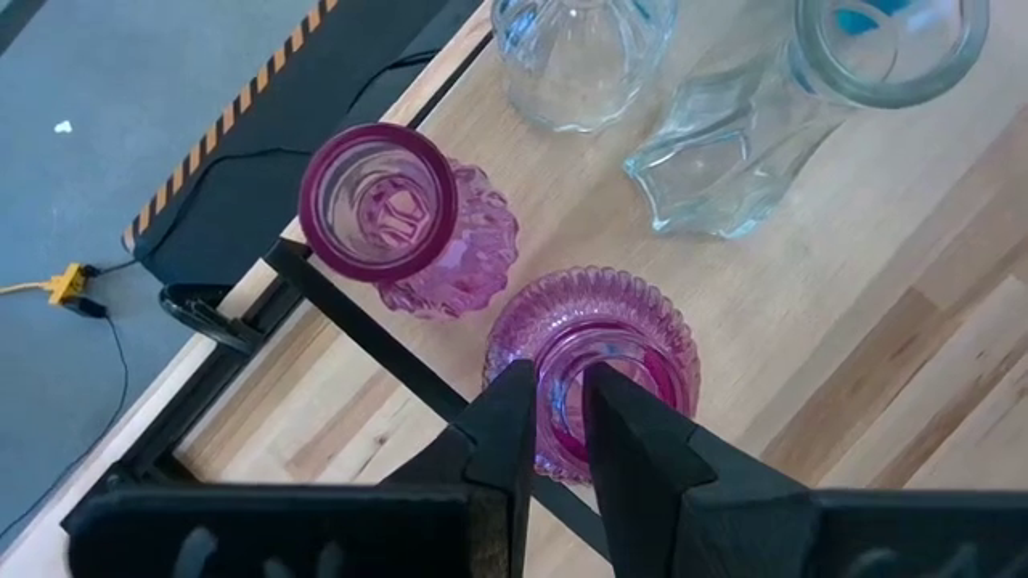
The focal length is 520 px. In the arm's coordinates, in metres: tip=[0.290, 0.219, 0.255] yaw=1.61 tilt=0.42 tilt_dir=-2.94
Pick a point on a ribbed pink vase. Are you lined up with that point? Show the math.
Ribbed pink vase: pixel (590, 315)
Going straight down, the gripper lands at: (565, 384)
Error right in the picture ≈ 0.006 m
Error up in the picture ≈ 0.015 m
Picture right, in the arm's axes = (cos(yaw), sin(yaw)) = (cos(1.61), sin(1.61)) = (-0.039, 0.999)
Picture up, in the arm's axes = (-sin(yaw), cos(yaw)) = (-0.999, -0.039)
Move = error right * picture right + error up * picture up = 0.006 * (-0.039, 0.999) + 0.015 * (-0.999, -0.039) = (-0.015, 0.005) m
Goal = tip + move = (0.290, 0.219) + (-0.015, 0.005) = (0.275, 0.224) m
Distance to move = sqrt((-0.015)^2 + 0.005^2) = 0.016 m
Lined up (within 0.02 m)? 0.016 < 0.02, so yes
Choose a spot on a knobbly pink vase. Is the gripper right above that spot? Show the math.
Knobbly pink vase: pixel (408, 223)
Going straight down, the gripper lands at: (565, 384)
Error right in the picture ≈ -0.036 m
Error up in the picture ≈ 0.036 m
Picture right, in the arm's axes = (cos(yaw), sin(yaw)) = (cos(1.61), sin(1.61)) = (-0.039, 0.999)
Picture up, in the arm's axes = (-sin(yaw), cos(yaw)) = (-0.999, -0.039)
Move = error right * picture right + error up * picture up = -0.036 * (-0.039, 0.999) + 0.036 * (-0.999, -0.039) = (-0.035, -0.037) m
Goal = tip + move = (0.290, 0.219) + (-0.035, -0.037) = (0.255, 0.182) m
Distance to move = sqrt((-0.035)^2 + (-0.037)^2) = 0.051 m
Lined up (within 0.02 m)? 0.051 >= 0.02, so no
